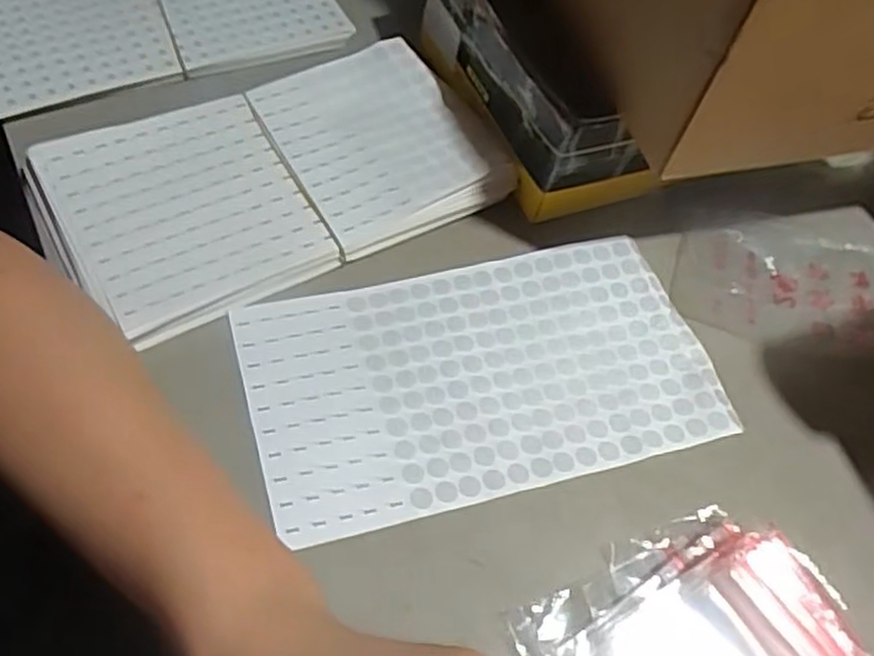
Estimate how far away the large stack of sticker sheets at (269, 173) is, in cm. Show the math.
Edges: (55, 261), (452, 97)
True span ~ 23.6 cm
Span in the image = sqrt((452 - 55)**2 + (261 - 97)**2) = 430 px
Focal length ~ 740 px
Depth = focal length * true span / span in the image = 740 * 23.6 / 430 = 40.6 cm
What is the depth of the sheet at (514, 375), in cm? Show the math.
Edges: (254, 443), (695, 333)
True span ~ 22.5 cm
Span in the image = sqrt((695 - 254)**2 + (443 - 333)**2) = 455 px
Depth = focal length * true span / span in the image = 740 * 22.5 / 455 = 36.6 cm
